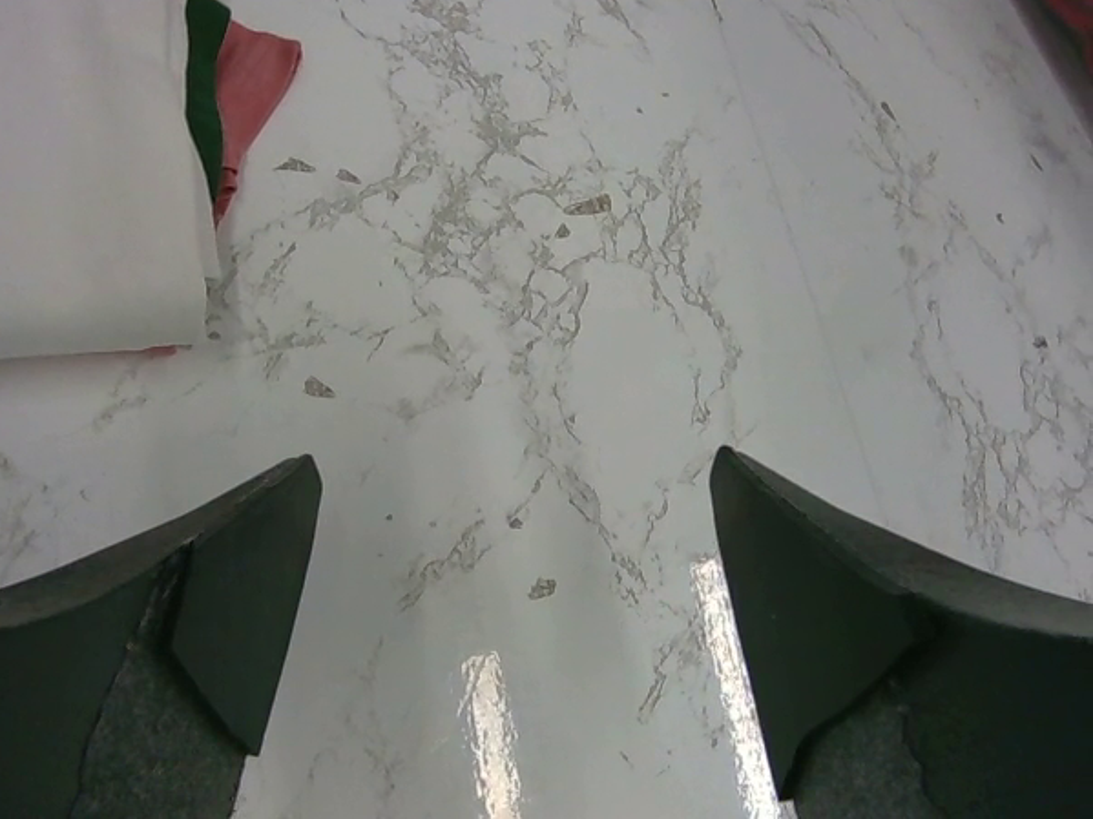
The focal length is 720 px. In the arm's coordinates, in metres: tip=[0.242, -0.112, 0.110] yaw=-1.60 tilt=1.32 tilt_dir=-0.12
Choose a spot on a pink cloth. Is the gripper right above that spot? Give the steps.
Pink cloth: pixel (256, 61)
Where the gripper would land: (407, 560)
Offset right in the picture ≈ -0.075 m
Offset up in the picture ≈ 0.187 m
Picture right, in the arm's axes = (cos(yaw), sin(yaw)) = (cos(-1.60), sin(-1.60)) = (-0.029, -1.000)
Picture up, in the arm's axes = (-sin(yaw), cos(yaw)) = (1.000, -0.029)
Move = offset right · picture right + offset up · picture up = -0.075 · (-0.029, -1.000) + 0.187 · (1.000, -0.029) = (0.189, 0.070) m
New position = tip + move = (0.242, -0.112) + (0.189, 0.070) = (0.431, -0.042) m
Distance to move = √(0.189² + 0.070²) = 0.202 m
Lined up (within 0.02 m)? 0.202 ≥ 0.02, so no
